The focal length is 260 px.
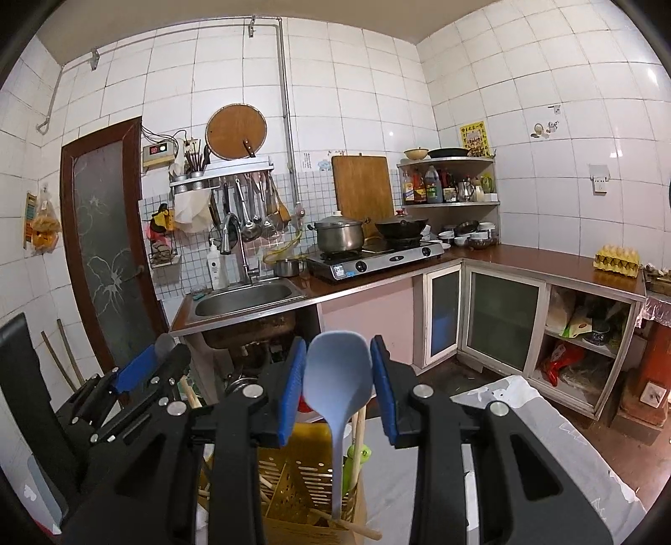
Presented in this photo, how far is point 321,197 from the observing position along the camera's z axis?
5.151 feet

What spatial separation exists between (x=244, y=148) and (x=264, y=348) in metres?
1.131

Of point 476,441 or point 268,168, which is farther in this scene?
point 268,168

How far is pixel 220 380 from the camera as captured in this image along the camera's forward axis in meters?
1.360

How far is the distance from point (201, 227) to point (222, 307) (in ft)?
1.521

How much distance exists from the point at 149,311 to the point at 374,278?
1.309 meters

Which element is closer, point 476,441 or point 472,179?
point 476,441

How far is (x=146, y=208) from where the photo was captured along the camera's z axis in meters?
1.138

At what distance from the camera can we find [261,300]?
1109 mm

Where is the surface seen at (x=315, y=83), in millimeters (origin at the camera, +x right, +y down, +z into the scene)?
(-140, -1313, 1408)

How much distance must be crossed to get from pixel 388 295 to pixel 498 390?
35.76 inches

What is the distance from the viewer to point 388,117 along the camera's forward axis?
1687 mm

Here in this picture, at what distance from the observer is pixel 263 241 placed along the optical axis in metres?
1.434

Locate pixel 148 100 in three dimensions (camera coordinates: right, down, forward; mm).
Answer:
(-1145, -1064, 979)

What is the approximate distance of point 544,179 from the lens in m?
1.189

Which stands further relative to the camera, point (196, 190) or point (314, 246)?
point (314, 246)

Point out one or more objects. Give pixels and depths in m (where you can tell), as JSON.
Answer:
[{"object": "grey-covered worktop", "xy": [574, 455]}, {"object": "pale blue spatula", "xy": [338, 373], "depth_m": 0.106}, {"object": "yellow slotted holder", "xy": [294, 482], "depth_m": 0.201}]

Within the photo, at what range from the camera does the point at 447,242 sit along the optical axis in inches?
70.74
